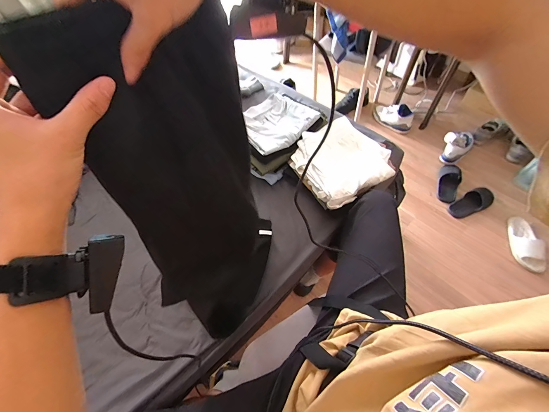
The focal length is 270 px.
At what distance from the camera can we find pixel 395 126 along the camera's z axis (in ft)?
5.437

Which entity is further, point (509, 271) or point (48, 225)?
point (509, 271)

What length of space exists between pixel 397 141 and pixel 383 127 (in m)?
0.122

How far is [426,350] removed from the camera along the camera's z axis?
0.897 ft

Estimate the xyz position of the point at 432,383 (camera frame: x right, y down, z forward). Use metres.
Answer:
(0.141, 0.159, 0.242)

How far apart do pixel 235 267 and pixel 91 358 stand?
519mm

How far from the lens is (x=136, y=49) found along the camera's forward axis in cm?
24.2

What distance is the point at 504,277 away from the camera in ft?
3.760

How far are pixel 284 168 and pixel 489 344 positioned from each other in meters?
0.808

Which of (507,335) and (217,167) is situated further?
(217,167)

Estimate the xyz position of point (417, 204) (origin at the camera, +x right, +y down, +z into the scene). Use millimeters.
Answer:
(721, -7, 1364)

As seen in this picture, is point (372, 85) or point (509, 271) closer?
point (509, 271)

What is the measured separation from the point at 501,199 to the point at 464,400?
1496 millimetres

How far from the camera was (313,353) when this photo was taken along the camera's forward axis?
1.574ft

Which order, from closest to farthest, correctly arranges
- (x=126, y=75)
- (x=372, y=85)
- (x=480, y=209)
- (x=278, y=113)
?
(x=126, y=75), (x=278, y=113), (x=480, y=209), (x=372, y=85)

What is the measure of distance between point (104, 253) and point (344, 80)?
81.48 inches

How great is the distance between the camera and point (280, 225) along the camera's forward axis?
33.85 inches

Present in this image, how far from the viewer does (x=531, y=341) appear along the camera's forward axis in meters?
0.205

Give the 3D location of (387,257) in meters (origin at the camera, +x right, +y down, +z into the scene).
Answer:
(0.305, 0.139, 0.729)

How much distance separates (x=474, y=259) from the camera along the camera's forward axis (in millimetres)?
1198

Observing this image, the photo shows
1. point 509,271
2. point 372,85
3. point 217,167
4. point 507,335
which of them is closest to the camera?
point 507,335

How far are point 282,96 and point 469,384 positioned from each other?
1.005 meters

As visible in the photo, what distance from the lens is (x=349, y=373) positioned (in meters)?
0.345
